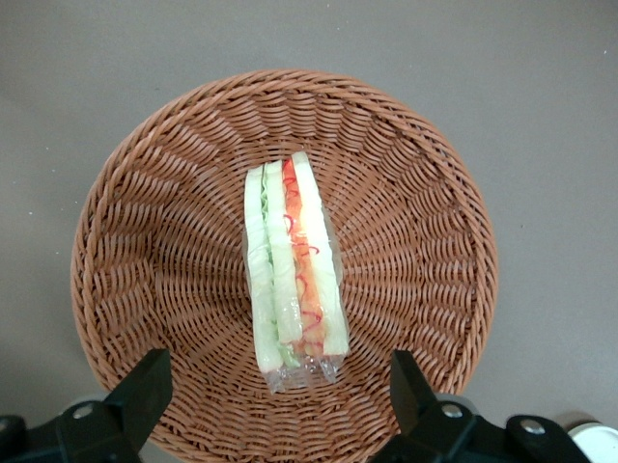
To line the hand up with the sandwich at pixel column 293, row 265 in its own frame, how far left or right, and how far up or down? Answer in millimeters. 2 mm to the right, 28 mm up
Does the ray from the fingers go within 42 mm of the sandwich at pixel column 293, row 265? Yes
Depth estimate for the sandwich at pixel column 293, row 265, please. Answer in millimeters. 208 mm
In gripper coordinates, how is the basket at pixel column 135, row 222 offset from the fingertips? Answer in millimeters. 115 mm to the left, 44 mm up, 117 mm forward
